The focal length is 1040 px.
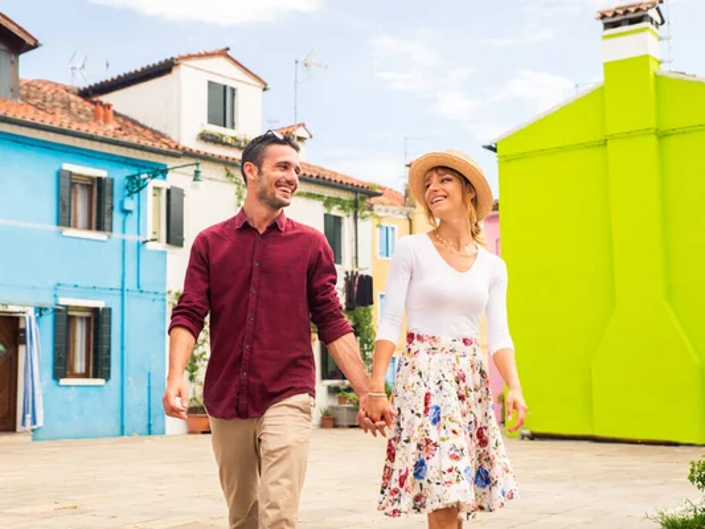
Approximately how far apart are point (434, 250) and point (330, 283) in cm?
47

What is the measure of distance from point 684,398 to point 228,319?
14650mm

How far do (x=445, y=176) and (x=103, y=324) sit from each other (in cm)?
1706

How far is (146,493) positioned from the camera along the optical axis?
31.0ft

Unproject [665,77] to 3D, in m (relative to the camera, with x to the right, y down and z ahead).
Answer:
(5.47, -3.26, 18.15)

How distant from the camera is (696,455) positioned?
49.6 feet

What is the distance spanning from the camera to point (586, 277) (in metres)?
18.4

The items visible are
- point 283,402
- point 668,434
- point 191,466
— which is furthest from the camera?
point 668,434

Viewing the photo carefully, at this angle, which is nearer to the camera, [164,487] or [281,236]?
[281,236]

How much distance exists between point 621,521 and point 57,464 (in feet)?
26.7

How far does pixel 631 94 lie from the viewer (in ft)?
60.0

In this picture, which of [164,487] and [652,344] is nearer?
[164,487]

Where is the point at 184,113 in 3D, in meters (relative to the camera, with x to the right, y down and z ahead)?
(-3.87, -3.49, 23.86)

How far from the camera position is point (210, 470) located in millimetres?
12285

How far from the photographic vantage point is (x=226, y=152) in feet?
80.9

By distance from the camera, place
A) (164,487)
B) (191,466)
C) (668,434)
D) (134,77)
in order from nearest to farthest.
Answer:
(164,487) → (191,466) → (668,434) → (134,77)

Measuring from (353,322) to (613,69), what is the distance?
1012cm

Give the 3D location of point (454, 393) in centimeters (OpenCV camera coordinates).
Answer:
(40, 51, 413)

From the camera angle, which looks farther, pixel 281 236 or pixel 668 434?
pixel 668 434

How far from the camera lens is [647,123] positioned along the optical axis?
17969 millimetres

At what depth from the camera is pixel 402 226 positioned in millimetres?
33710

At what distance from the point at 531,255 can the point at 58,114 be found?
10330 mm

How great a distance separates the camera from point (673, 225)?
17.7 metres
